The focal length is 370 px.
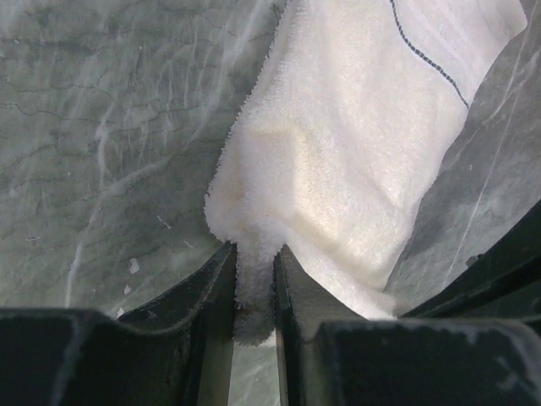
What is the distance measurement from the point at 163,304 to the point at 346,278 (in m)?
0.121

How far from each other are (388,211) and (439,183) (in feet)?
0.301

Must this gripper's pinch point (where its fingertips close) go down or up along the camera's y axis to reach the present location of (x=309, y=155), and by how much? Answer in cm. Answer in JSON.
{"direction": "up", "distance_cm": 4.0}

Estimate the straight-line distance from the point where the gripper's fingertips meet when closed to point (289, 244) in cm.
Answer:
1.4

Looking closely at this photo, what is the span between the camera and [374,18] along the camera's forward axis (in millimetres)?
168

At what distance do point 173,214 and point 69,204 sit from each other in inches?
1.61

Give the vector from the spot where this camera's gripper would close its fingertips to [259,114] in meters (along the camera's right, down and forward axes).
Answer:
(0.001, -0.055, 0.002)

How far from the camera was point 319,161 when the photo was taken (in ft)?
0.549

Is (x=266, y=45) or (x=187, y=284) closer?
(x=187, y=284)

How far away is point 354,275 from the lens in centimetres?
20.5

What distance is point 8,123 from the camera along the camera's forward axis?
120 millimetres

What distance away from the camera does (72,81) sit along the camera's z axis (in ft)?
0.415

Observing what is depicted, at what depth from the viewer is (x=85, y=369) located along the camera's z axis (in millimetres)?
35

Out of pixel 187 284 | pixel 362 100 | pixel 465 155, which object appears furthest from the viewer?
pixel 465 155

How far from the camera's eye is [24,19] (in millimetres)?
115

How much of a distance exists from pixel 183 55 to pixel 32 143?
0.210 ft

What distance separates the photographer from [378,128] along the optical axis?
192 millimetres

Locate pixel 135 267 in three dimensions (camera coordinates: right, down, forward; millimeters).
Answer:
(-58, 28, 157)

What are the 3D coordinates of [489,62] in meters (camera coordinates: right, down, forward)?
(0.146, -0.094, 0.240)

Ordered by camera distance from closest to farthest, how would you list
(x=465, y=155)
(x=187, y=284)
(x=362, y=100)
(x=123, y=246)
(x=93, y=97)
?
(x=187, y=284)
(x=93, y=97)
(x=123, y=246)
(x=362, y=100)
(x=465, y=155)

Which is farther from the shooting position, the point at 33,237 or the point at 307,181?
the point at 307,181

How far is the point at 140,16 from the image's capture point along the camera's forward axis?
0.133 m

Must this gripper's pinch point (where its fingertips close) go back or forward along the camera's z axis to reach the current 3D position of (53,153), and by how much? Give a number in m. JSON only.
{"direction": "back", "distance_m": 0.020}

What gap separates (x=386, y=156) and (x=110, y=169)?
0.139m

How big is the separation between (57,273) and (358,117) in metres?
0.150

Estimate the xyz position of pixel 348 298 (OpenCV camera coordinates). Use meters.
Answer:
(0.039, 0.047, 0.180)

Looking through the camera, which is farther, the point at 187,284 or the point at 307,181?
the point at 307,181
